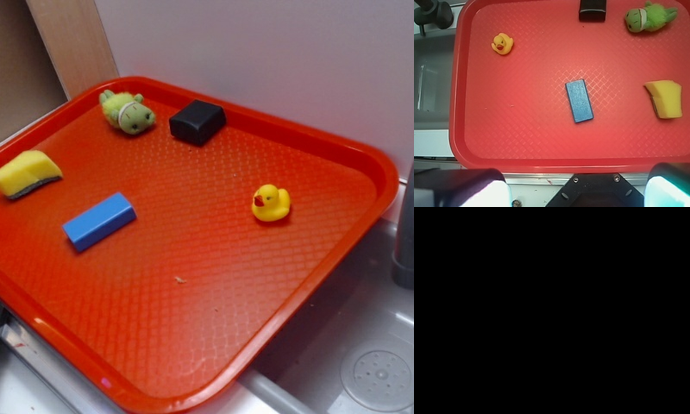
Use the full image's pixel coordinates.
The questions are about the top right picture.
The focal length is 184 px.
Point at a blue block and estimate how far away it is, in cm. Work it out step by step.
Location: (579, 101)
Endpoints: (574, 81), (584, 121)
Size in pixels = sqrt((584 - 574)^2 + (121 - 81)^2) = 41 px
Actual size: about 6.3 cm
Distance = focal length * actual size / size in pixels = 184 * 6.3 / 41 = 28.3 cm
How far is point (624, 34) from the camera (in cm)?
30.0
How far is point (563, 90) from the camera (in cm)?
29.5
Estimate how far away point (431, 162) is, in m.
0.300
